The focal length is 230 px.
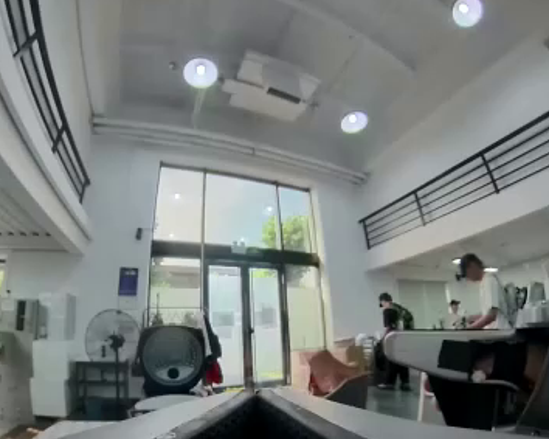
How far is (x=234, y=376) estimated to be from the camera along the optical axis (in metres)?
3.390

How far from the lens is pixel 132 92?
4.229 metres

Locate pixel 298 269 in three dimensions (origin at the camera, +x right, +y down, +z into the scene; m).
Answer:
(0.521, 1.037, 4.917)

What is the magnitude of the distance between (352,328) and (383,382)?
1388mm

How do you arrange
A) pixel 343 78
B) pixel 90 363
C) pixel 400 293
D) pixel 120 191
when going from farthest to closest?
pixel 400 293
pixel 343 78
pixel 120 191
pixel 90 363

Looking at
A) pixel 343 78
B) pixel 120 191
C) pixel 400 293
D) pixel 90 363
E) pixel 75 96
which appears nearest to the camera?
pixel 90 363

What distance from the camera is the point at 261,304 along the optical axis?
421.3 cm

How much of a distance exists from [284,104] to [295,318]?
13.522ft

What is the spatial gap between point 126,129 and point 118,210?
155.1 centimetres

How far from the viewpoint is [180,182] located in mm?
4552

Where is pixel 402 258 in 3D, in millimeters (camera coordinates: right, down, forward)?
(2655, 707, 4585)

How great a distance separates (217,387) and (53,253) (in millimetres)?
3482

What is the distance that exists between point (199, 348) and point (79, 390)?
10.578ft

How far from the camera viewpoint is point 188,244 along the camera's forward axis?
4.048 m

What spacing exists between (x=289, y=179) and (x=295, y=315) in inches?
121.52

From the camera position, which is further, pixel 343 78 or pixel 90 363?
pixel 343 78

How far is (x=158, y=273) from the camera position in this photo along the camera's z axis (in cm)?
361.0

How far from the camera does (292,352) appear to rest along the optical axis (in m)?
3.950

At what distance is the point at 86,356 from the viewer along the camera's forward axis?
2343 mm

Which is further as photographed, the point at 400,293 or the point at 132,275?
the point at 400,293

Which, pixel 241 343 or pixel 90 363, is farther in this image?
pixel 241 343

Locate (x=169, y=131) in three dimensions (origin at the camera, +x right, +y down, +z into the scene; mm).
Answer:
(-1883, -1707, 4162)

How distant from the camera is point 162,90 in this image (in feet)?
14.404
